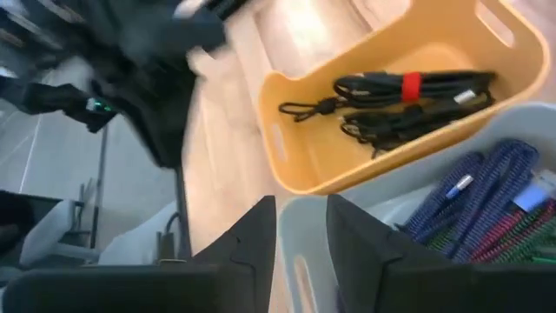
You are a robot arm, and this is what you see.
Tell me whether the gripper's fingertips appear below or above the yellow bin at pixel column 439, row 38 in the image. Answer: below
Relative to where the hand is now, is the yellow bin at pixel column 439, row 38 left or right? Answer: right
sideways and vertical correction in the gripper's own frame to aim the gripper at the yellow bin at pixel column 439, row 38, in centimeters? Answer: right: 15.0 and up: 7.0
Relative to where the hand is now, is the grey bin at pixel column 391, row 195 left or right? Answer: right
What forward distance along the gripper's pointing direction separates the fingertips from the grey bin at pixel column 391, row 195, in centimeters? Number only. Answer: 12.7
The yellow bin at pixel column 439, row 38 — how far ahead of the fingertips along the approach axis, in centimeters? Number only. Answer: 20.2
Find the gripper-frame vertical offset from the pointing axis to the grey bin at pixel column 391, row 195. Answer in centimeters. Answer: down: 6.3
